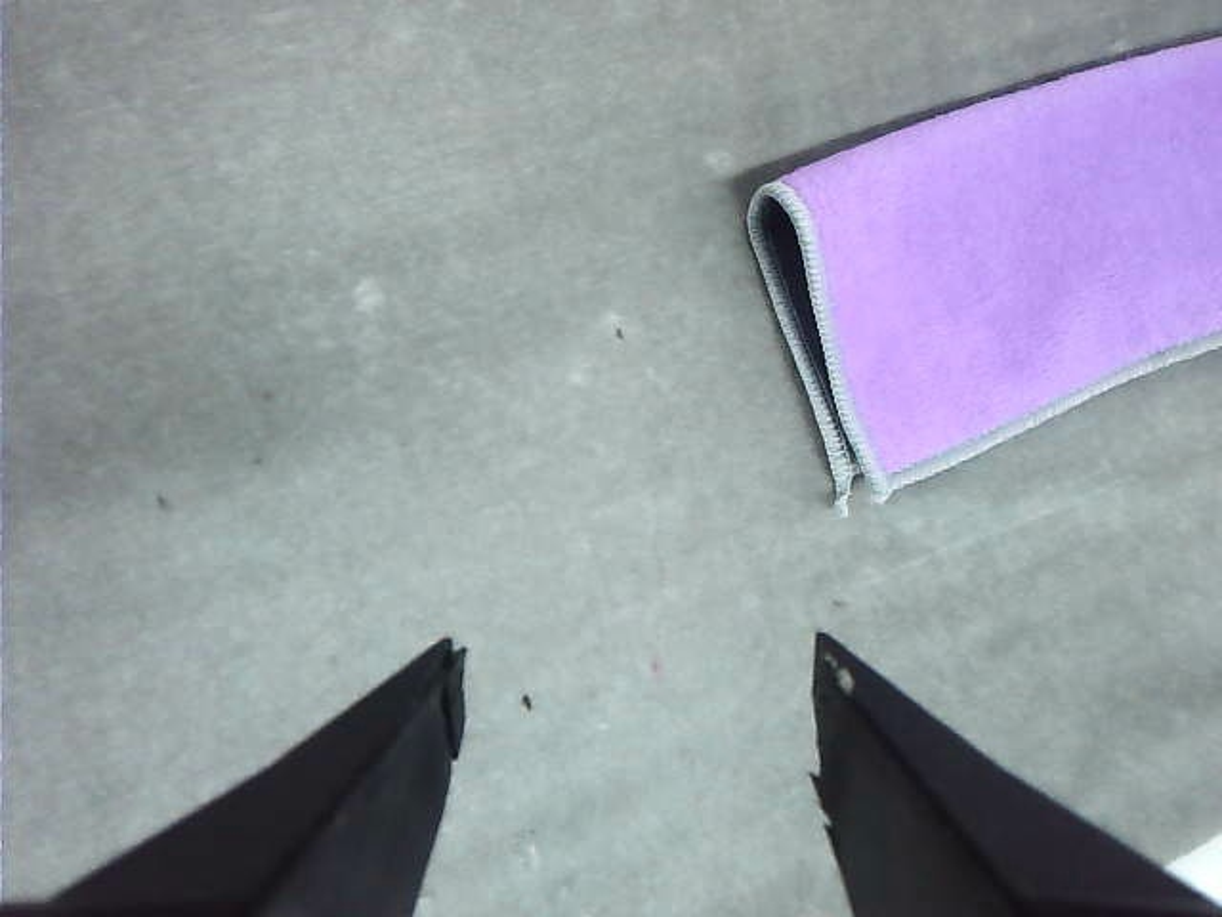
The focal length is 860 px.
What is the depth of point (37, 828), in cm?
24.8
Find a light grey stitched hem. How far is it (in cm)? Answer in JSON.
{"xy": [850, 457], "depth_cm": 30.4}
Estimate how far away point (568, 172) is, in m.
0.290
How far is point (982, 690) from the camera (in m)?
0.320
